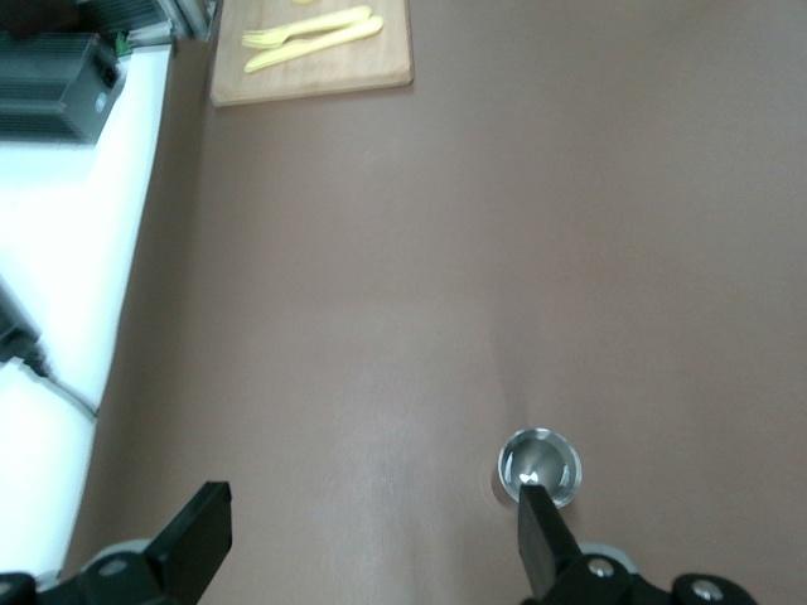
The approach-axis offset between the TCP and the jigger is 22.0 cm.
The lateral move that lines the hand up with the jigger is 11.6 cm right.
